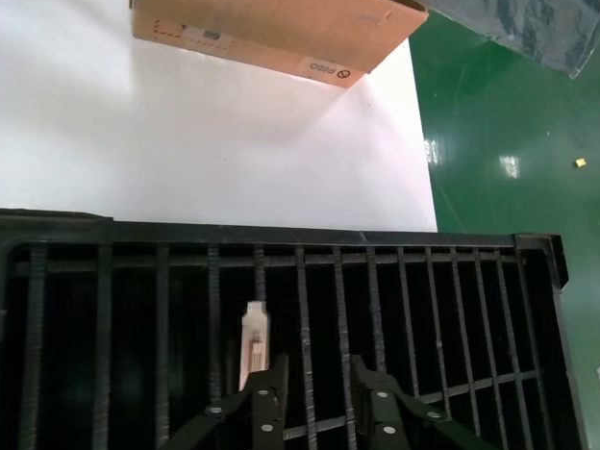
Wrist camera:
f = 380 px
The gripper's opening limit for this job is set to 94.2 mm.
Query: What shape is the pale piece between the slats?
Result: Long, narrow and roughly rectangular.
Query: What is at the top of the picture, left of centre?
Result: It is a brown cardboard box.
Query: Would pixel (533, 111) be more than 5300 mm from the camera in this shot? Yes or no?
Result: no
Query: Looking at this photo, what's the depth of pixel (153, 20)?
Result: 408 mm
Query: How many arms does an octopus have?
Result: An octopus has eight arms.
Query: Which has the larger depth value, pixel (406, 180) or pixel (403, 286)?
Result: pixel (406, 180)
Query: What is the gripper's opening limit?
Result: 94.2 mm
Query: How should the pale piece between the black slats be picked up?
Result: Grip its sides gently and lift straight up.
